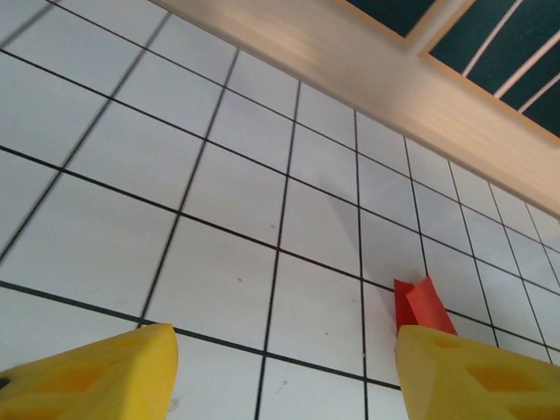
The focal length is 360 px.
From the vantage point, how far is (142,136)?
0.343m

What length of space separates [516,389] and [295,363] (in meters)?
0.245

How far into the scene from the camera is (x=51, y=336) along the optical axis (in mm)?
225

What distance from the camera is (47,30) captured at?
14.13 inches

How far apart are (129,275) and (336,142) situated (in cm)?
32.4

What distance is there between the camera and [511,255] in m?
0.544

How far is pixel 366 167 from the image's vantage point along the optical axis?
1.603 ft

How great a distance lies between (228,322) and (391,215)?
26.9 cm

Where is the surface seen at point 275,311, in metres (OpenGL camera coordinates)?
(-0.004, -0.088, -0.308)

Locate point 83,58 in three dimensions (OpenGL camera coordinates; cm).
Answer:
(-20.1, 15.5, -36.1)

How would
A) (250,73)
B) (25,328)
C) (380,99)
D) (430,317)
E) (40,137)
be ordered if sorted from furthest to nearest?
(380,99)
(250,73)
(430,317)
(40,137)
(25,328)

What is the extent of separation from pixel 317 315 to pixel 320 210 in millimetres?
124

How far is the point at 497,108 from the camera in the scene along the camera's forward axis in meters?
0.576

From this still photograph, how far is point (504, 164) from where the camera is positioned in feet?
2.152

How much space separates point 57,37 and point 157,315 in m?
0.306

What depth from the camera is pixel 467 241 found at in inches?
20.00

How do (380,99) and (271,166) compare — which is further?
(380,99)

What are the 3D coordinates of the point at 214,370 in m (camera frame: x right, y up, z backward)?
(-0.048, -0.118, -0.259)

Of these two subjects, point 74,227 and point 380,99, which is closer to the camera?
point 74,227

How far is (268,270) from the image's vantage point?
0.328 m

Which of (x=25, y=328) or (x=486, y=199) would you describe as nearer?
(x=25, y=328)

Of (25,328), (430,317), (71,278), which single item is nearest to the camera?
(25,328)

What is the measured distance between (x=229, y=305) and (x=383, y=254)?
20.2 centimetres
